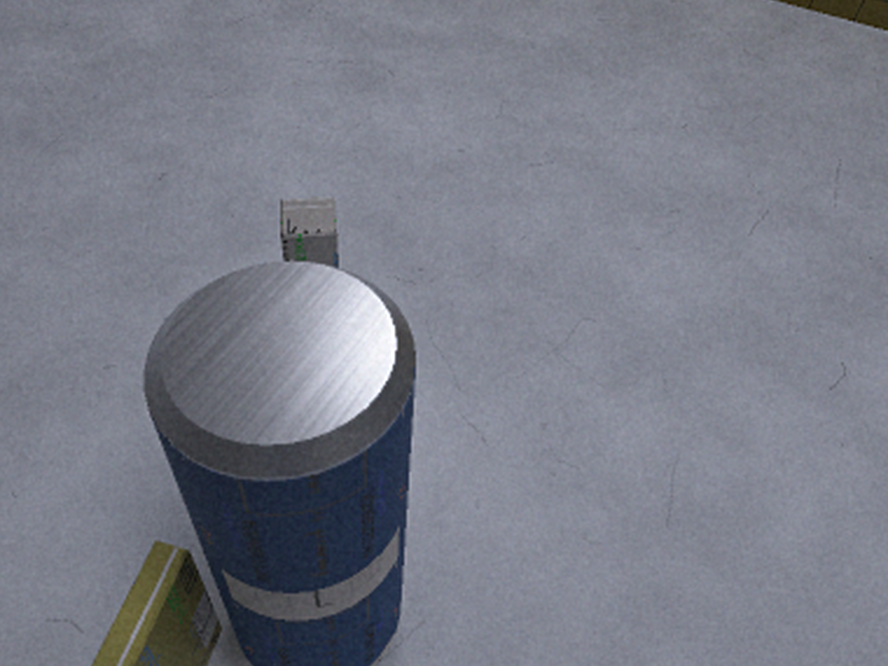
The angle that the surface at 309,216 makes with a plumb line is 90 degrees.
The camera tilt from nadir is 40 degrees.
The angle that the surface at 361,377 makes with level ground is 0 degrees.
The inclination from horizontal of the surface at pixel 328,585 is 90 degrees.
